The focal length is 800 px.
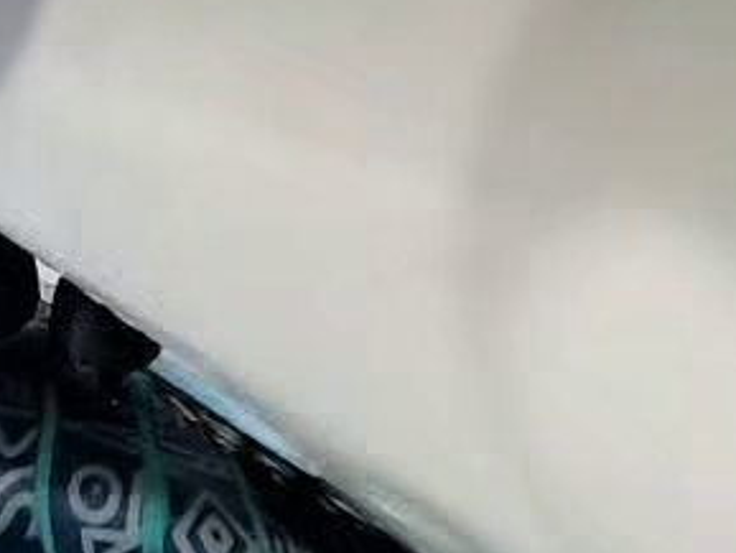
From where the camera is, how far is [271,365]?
6.8 cm

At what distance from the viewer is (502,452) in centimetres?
5.5

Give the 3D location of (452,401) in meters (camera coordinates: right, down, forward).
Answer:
(0.006, 0.009, 0.057)

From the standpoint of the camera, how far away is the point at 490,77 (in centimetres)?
5.2

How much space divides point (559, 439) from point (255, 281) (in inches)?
0.92

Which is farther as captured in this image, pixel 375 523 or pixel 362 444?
pixel 375 523

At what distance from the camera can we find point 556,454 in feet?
0.169

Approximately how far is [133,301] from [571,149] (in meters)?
0.036

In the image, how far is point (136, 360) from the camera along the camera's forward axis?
0.098m

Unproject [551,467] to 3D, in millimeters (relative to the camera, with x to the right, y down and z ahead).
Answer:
(11, 12, 52)

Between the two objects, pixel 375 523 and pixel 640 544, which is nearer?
pixel 640 544

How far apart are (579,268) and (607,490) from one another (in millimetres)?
14

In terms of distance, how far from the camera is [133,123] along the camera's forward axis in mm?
56

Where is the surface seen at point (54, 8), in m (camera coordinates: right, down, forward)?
(-0.023, -0.020, 0.058)

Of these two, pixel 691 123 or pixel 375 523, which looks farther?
pixel 375 523

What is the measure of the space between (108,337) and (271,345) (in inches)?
1.47

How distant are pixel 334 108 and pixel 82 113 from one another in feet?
0.068

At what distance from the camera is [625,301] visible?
0.046 meters

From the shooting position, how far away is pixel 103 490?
0.096m

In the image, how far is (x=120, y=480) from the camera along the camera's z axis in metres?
0.098
